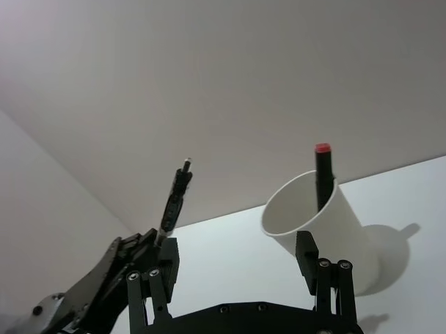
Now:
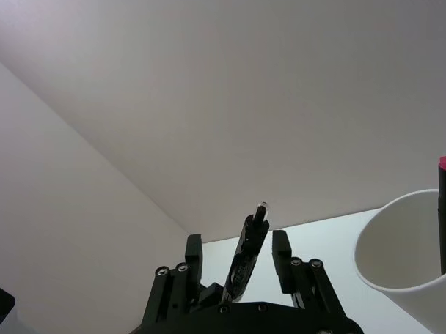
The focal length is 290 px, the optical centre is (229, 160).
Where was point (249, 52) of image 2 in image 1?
[193, 59]
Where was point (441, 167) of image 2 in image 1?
[316, 151]
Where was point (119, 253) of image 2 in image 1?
[56, 244]
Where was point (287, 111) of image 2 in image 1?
[224, 112]
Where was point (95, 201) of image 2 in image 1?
[33, 192]
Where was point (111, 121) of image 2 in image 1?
[57, 112]
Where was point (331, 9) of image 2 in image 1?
[257, 33]
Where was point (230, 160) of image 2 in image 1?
[173, 154]
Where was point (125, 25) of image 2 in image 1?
[81, 21]
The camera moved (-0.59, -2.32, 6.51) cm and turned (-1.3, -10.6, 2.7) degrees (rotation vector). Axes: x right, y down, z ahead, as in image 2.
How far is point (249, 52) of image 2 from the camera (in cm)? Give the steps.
Match in image 1: (193, 59)
Lens distortion: small
With the camera's turn undone = (193, 59) rotated by (1.3, 10.6, -2.7) degrees = (242, 53)
Shift in x = 242 - 249 = -7 px, too small to triangulate
Estimated depth ≈ 34.8 cm
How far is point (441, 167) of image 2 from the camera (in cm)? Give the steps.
Match in image 1: (316, 151)
Lens distortion: small
With the camera's turn undone = (316, 151) rotated by (1.3, 10.6, -2.7) degrees = (378, 138)
Shift in x = 378 - 441 = -63 px
Pixels from centre = 378 - 229 = 149 px
Depth = (focal length × move right - pixels from centre × move ahead) / shift = (290 × (-0.59) - 149 × 6.51) / (-63) = (-171.1 - 969.99) / (-63) = -1141.09 / (-63) = 18.1 cm
